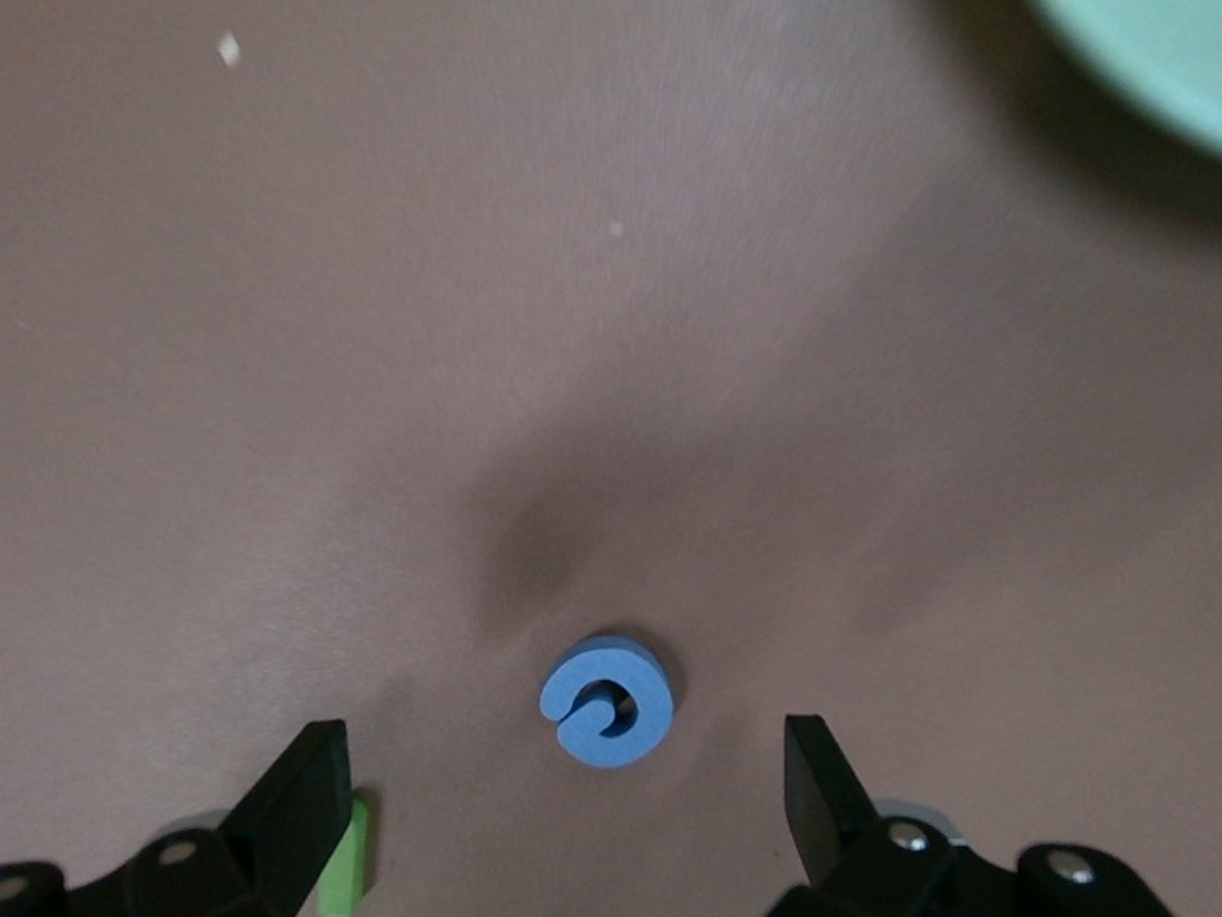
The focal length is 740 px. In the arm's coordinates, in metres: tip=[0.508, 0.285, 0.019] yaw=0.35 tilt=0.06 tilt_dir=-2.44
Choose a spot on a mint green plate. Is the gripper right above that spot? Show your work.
Mint green plate: pixel (1156, 48)
Spot straight below the gripper: (574, 695)
Error right in the image ~ 0.119 m
Error up in the image ~ 0.141 m
Image right, in the arm's axes = (cos(yaw), sin(yaw)) = (cos(0.35), sin(0.35)) = (0.939, 0.343)
Image up, in the arm's axes = (-sin(yaw), cos(yaw)) = (-0.343, 0.939)
Move = error right * image right + error up * image up = 0.119 * (0.939, 0.343) + 0.141 * (-0.343, 0.939) = (0.063, 0.173) m
Target = tip + move = (0.508, 0.285) + (0.063, 0.173) = (0.571, 0.458) m
Distance to move = sqrt(0.063**2 + 0.173**2) = 0.184 m
Lined up (within 0.02 m)? 0.184 >= 0.02, so no
